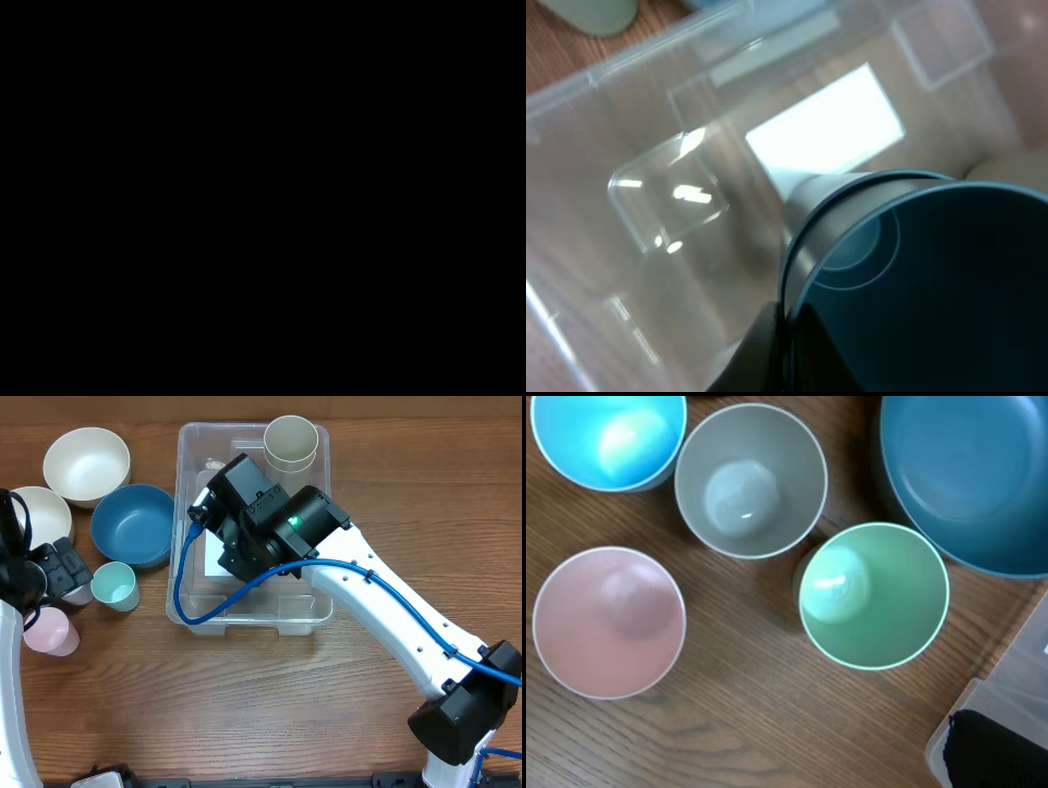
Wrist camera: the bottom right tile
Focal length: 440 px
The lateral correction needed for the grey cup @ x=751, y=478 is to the right.
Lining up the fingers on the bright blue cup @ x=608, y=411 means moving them 3.2 inches left and 1.5 inches up.
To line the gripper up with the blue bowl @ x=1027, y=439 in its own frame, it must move 0.8 inches up.
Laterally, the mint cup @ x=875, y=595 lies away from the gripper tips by 3.8 inches right.
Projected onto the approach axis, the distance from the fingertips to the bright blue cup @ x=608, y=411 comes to 9.0 inches.
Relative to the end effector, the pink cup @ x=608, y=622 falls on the left.
